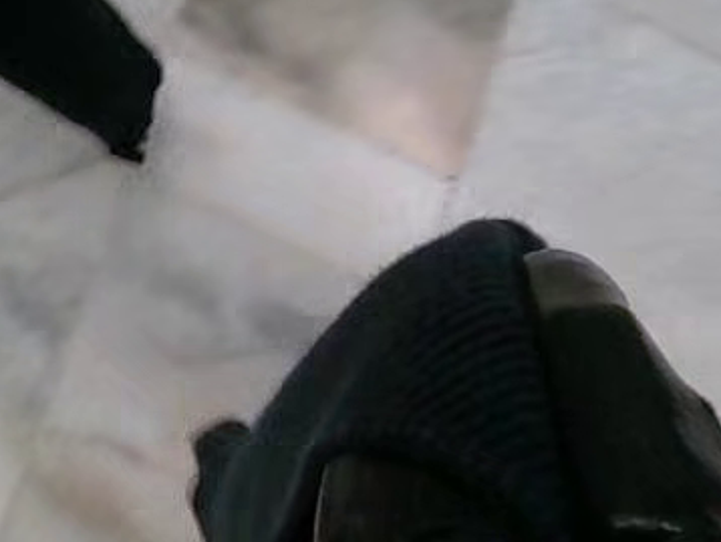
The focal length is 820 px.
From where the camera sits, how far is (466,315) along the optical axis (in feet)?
0.23

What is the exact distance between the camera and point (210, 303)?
708 mm

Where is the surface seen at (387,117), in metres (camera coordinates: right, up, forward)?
(0.026, 0.140, 0.746)

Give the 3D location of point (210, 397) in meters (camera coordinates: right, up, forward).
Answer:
(-0.125, -0.106, 0.684)

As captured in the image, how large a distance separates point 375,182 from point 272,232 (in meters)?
0.10

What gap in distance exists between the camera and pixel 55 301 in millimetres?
730

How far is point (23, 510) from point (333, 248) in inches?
13.34

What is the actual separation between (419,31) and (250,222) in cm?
24.5

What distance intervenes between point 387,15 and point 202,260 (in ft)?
0.97

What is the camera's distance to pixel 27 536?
0.67 m

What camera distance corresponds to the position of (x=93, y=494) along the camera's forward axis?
67.4 cm

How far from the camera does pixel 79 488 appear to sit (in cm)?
67.7

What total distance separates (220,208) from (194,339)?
0.397 feet

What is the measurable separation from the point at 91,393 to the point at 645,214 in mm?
500

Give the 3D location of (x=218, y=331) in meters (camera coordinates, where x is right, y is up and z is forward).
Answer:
(-0.121, -0.052, 0.700)

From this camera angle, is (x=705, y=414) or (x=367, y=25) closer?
(x=705, y=414)

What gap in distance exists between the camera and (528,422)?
0.198ft

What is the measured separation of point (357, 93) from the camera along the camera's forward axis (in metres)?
0.76

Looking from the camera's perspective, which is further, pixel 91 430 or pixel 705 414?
pixel 91 430

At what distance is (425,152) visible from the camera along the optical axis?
73.0 cm
